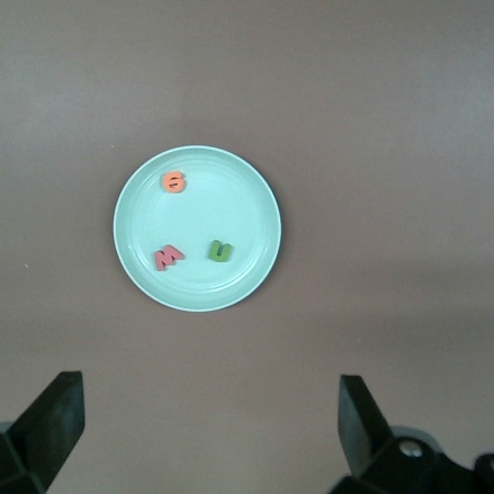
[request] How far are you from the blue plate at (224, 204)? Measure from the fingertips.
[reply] 37.3 centimeters.
